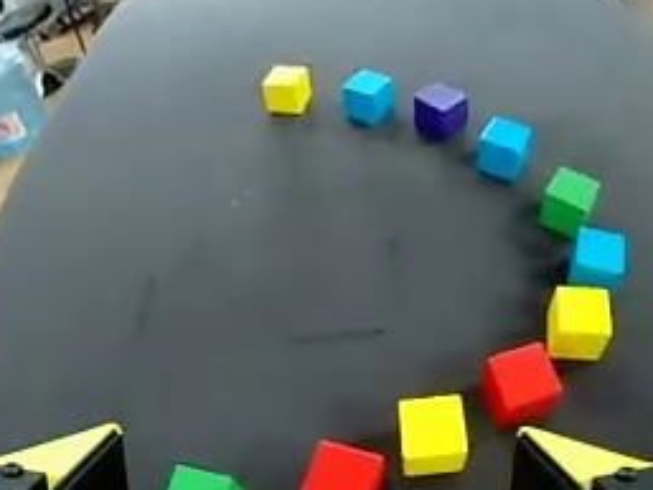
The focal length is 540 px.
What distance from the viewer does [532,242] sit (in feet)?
1.09

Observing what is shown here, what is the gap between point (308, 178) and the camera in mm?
401

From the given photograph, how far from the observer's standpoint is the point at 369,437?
0.27 m

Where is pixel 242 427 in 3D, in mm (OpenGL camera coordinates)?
(-45, -100, -278)

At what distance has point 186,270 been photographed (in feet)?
1.17

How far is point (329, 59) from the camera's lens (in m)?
0.51

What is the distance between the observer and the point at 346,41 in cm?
53.1

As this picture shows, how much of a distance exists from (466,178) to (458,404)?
18.9cm

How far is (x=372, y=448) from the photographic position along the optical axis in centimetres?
26.1

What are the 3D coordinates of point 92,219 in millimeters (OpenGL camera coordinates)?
(-190, 21, -407)

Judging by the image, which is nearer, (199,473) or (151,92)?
(199,473)

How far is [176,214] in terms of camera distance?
0.40m

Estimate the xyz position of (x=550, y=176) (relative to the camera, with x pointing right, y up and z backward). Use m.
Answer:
(0.165, 0.050, -0.369)

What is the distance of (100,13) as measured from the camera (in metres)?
2.10

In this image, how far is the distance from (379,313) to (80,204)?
276 millimetres

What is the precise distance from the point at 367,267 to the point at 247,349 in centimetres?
9.1

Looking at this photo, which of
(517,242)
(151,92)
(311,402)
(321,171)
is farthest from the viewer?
(151,92)

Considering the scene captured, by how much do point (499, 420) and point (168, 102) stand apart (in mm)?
421

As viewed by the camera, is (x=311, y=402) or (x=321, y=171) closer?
(x=311, y=402)

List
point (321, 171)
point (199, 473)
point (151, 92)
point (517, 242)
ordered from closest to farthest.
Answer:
1. point (199, 473)
2. point (517, 242)
3. point (321, 171)
4. point (151, 92)

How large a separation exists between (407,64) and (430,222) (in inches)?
8.09

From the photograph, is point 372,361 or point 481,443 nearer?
point 481,443

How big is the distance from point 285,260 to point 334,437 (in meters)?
0.13
